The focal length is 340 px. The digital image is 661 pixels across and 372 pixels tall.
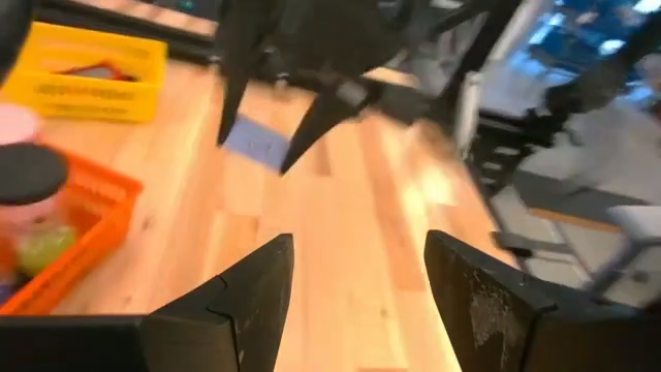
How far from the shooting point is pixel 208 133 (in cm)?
41.9

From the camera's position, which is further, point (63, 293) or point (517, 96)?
point (517, 96)

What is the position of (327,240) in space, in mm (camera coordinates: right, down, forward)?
(-5, 54, 355)

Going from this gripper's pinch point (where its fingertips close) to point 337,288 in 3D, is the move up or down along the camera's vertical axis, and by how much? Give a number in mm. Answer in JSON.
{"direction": "down", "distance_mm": 75}

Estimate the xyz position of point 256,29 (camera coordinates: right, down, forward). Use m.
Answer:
(-0.048, -0.101, 0.211)

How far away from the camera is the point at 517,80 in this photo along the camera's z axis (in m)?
3.758

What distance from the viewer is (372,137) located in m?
0.528

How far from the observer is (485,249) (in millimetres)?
420

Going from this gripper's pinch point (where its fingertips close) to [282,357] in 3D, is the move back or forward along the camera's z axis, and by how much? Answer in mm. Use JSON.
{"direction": "forward", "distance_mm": 149}

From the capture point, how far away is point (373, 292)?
32.5cm

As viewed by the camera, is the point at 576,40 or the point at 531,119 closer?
the point at 531,119

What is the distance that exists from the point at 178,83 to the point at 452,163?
1.439 ft

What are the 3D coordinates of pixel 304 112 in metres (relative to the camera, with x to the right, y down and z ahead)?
(-0.044, -0.121, 0.523)

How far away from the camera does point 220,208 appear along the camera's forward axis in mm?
343

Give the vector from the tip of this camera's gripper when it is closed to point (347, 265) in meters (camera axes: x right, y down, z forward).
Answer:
(0.005, 0.058, 0.231)

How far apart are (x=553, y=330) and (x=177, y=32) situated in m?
0.642

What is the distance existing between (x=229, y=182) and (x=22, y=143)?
18.6 centimetres

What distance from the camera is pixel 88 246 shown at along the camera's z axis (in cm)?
23.0

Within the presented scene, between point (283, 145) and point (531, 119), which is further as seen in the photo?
point (531, 119)

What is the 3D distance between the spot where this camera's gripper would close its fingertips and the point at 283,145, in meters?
0.171

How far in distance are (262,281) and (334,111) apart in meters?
0.186

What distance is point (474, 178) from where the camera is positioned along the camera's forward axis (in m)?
0.536

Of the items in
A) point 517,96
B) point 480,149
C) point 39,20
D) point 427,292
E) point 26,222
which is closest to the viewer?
point 26,222

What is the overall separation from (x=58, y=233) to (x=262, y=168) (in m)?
0.209

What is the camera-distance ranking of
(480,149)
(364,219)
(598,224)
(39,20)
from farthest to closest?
(598,224) > (480,149) > (39,20) > (364,219)

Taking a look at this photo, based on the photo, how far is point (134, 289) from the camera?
0.261m

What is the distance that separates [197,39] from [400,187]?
1.352 ft
